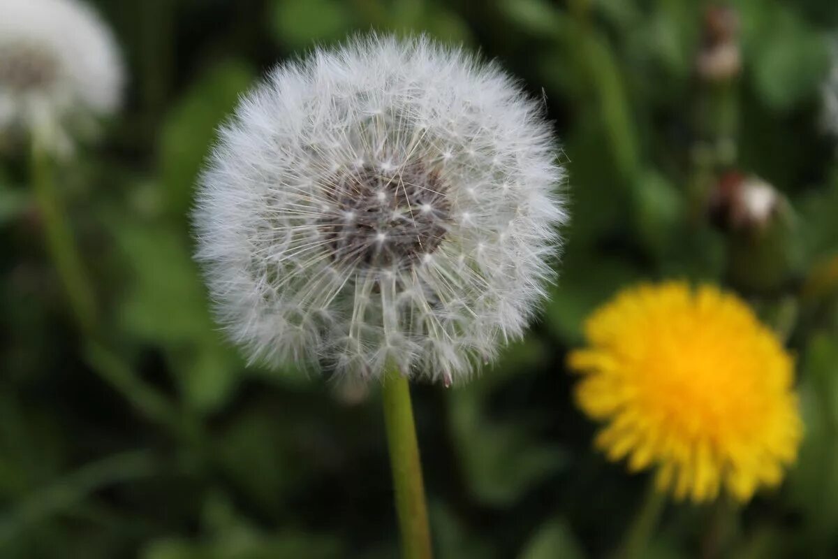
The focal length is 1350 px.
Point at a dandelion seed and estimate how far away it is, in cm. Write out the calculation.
Position in the image: (380, 210)
Edge pixels: (202, 260), (554, 160)
Span in pixels = sqrt((554 - 202)^2 + (260 - 160)^2) = 366 px
Actual span: about 4.7 cm
Depth = focal length * actual span / span in pixels = 1350 * 4.7 / 366 = 17.3 cm
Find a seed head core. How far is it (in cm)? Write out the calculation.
Position in the image: (384, 214)
Edge pixels: (320, 226), (449, 202)
Span in pixels = sqrt((449 - 320)^2 + (226 - 202)^2) = 131 px
Actual span: about 1.7 cm
Depth = focal length * actual span / span in pixels = 1350 * 1.7 / 131 = 17.5 cm
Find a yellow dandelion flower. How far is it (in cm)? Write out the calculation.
Position in the image: (688, 390)
Edge pixels: (596, 311), (783, 469)
Span in pixels = sqrt((783 - 596)^2 + (469 - 311)^2) = 245 px
Actual span: about 3.8 cm
Depth = focal length * actual span / span in pixels = 1350 * 3.8 / 245 = 20.9 cm
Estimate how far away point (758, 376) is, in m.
0.21
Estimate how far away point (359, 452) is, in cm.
25.9
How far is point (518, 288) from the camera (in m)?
0.17
